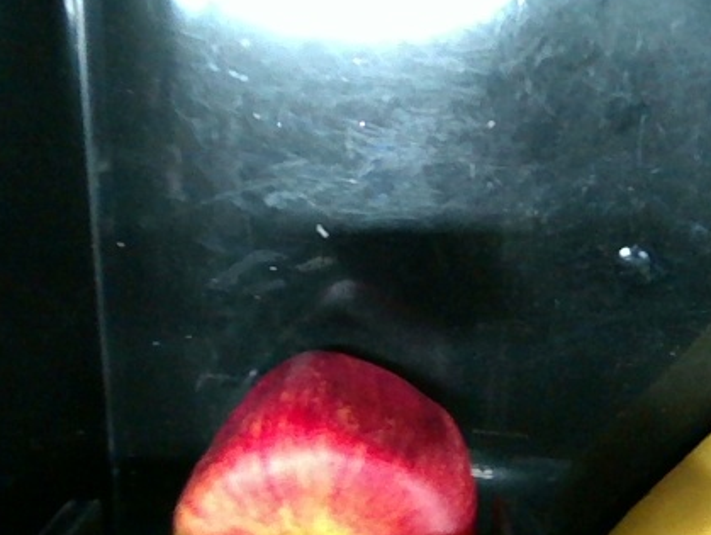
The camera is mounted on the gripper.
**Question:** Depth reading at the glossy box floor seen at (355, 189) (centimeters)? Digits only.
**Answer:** 17.8

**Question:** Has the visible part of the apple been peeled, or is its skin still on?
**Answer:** The skin is still on the visible part of the apple.

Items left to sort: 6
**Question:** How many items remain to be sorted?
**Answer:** There are 6 items left to sort.

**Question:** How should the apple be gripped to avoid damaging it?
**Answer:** It should be held gently but securely around its sides to avoid bruising it.

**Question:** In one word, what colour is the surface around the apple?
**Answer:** Black

